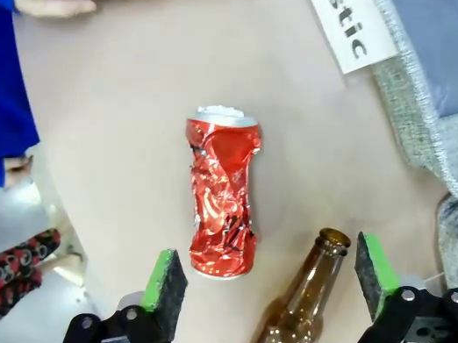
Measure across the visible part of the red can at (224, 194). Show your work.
Physical size ~ 12.6 cm
Endpoints: (224, 107), (224, 277)
Size in the image = 277 - 107 = 170 px
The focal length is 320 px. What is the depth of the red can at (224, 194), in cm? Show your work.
Distance from the camera = focal length * physical size / size in the image = 320 * 12.6 / 170 = 23.7 cm
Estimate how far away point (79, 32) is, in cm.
26.3
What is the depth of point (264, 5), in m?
0.234
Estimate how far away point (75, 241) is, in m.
1.372
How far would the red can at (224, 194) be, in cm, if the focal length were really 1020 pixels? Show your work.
Distance from the camera = focal length * physical size / size in the image = 1020 * 12.6 / 170 = 75.6 cm
